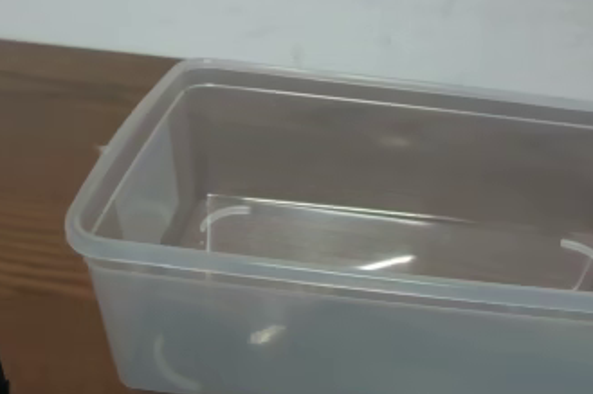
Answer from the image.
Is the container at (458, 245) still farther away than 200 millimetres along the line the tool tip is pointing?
Yes.
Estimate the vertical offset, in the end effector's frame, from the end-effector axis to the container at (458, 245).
Down: 150 millimetres.
